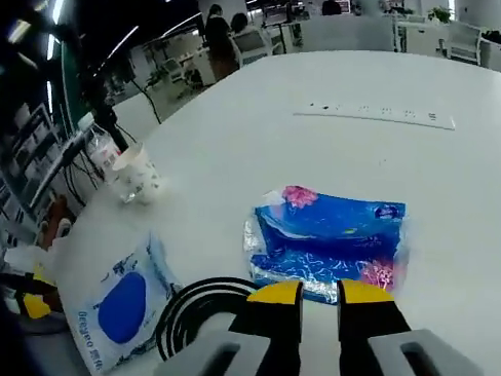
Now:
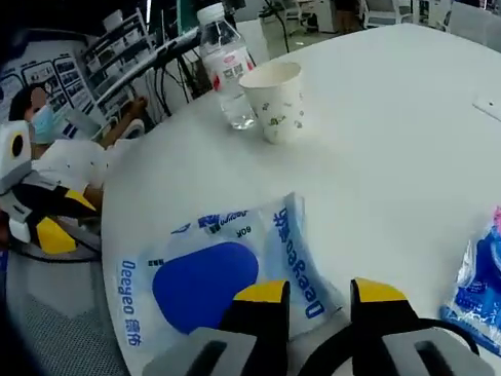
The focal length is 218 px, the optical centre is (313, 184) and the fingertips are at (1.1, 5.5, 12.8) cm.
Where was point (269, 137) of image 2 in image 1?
[141, 200]
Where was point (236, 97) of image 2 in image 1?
[116, 179]
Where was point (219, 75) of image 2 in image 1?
[101, 166]
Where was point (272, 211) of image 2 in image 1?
[145, 246]
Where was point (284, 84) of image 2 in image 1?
[133, 161]
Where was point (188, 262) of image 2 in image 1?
[113, 296]
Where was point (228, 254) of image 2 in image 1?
[130, 281]
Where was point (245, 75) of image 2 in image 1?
[116, 161]
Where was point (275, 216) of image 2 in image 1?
[146, 248]
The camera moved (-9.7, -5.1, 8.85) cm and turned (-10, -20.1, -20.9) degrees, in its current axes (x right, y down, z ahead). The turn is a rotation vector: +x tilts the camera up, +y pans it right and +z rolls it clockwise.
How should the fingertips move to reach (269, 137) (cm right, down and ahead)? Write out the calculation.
In image 1: (141, 200)
Lens distortion: too large to triangulate
Estimated depth ≈ 24.3 cm
Right of the camera ≈ -5.1 cm
Down from the camera ≈ -5.5 cm
Offset = (right, down, depth) − fingertips = (-5.1, -5.5, 24.3) − (1.1, 5.5, 12.8) = (-6.2, -11.0, 11.5) cm
Between the fingers? no
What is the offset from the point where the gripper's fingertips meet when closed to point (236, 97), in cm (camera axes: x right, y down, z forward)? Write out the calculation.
In image 1: (116, 179)
Lens distortion: too large to triangulate
Estimated depth ≈ 24.1 cm
Right of the camera ≈ -9.5 cm
Down from the camera ≈ -10.8 cm
Offset = (right, down, depth) − fingertips = (-9.5, -10.8, 24.1) − (1.1, 5.5, 12.8) = (-10.6, -16.3, 11.3) cm
Between the fingers? no
